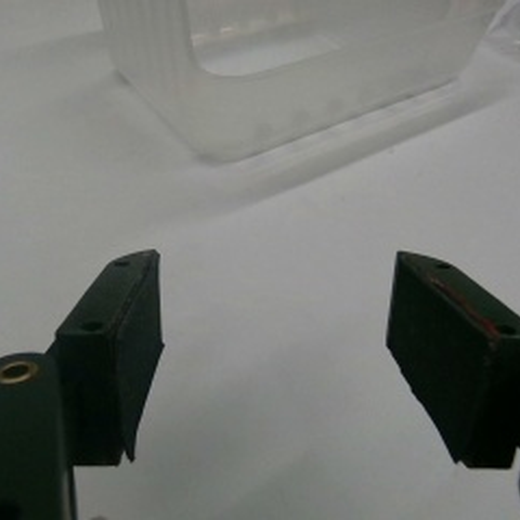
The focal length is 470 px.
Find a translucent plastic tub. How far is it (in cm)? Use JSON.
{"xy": [354, 59], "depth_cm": 24.1}
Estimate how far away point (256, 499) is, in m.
0.14
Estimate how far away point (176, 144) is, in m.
0.25
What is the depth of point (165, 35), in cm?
20.8
